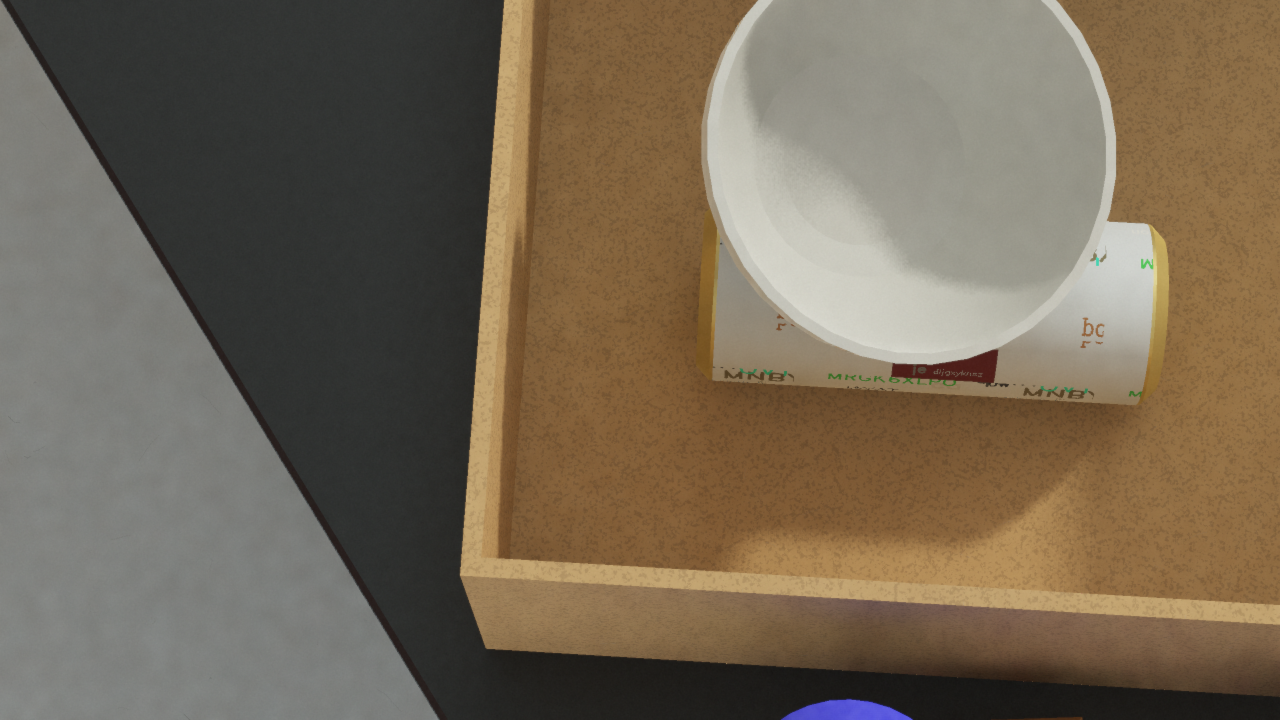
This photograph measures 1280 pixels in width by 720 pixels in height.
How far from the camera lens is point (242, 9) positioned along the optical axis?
102.5cm

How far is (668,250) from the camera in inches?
39.41

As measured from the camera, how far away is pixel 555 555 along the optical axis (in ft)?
3.211

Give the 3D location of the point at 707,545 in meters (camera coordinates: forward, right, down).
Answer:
(0.979, 0.020, 0.055)

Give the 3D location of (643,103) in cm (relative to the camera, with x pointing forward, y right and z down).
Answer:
(101.3, 0.1, -7.9)

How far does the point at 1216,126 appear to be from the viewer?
1.009m

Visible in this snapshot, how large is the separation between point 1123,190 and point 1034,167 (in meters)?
0.076

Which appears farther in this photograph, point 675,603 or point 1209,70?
point 1209,70

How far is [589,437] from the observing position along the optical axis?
3.239 ft

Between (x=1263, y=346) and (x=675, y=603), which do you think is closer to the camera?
(x=675, y=603)

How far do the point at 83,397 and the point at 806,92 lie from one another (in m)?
1.036

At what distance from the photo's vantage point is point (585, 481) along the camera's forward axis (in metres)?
0.984

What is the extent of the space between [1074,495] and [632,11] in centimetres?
20.1

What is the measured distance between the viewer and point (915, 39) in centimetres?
94.0

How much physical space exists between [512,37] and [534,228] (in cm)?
11.9

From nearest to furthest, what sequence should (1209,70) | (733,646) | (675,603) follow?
1. (675,603)
2. (733,646)
3. (1209,70)

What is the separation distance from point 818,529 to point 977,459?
2.05 inches

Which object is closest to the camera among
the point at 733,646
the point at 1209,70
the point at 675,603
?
the point at 675,603

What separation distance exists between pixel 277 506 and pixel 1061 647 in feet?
3.371

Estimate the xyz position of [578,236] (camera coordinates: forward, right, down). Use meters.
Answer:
(1.003, -0.019, -0.037)

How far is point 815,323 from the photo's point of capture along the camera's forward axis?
88.6 centimetres

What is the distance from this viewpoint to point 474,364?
996mm
